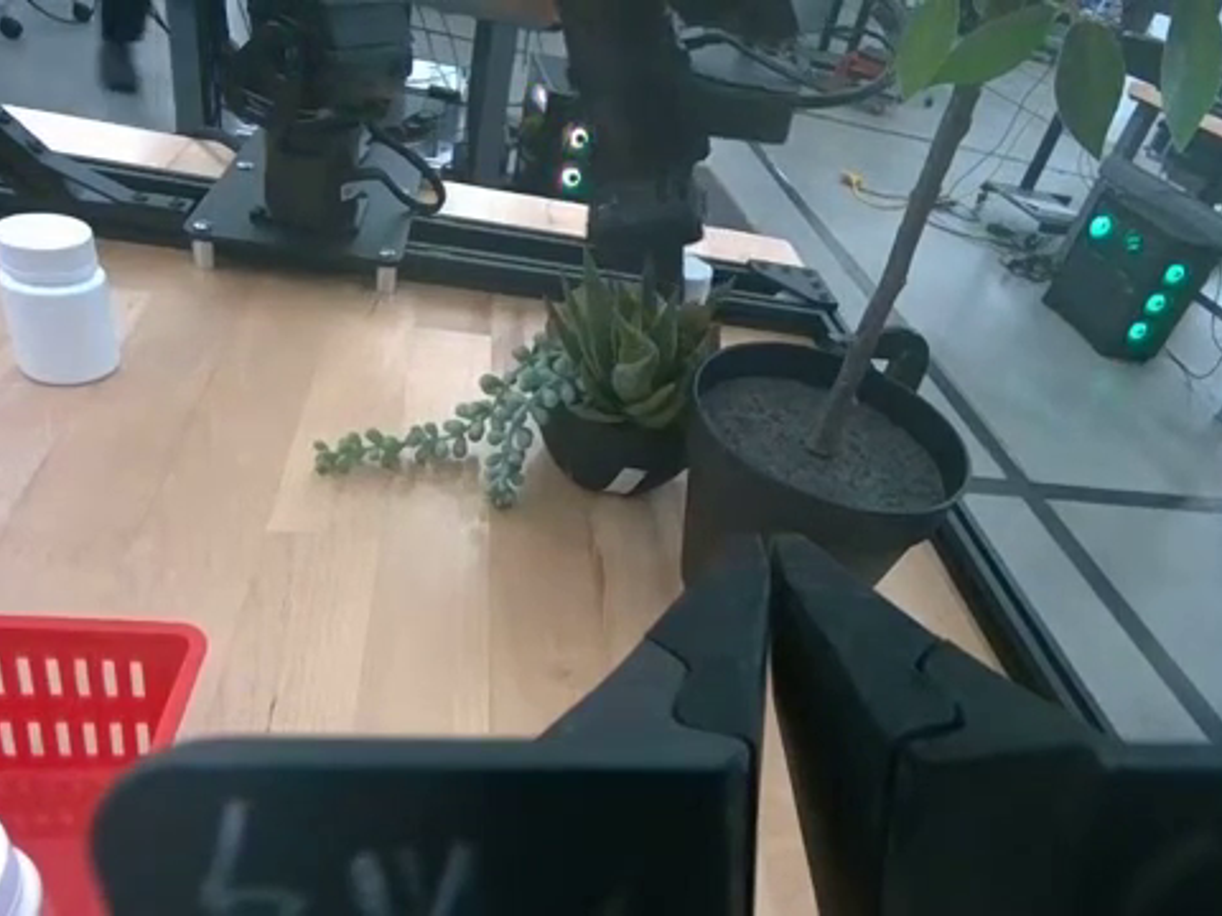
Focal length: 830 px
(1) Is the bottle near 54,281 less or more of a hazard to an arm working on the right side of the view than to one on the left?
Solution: less
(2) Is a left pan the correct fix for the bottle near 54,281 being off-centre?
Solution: yes
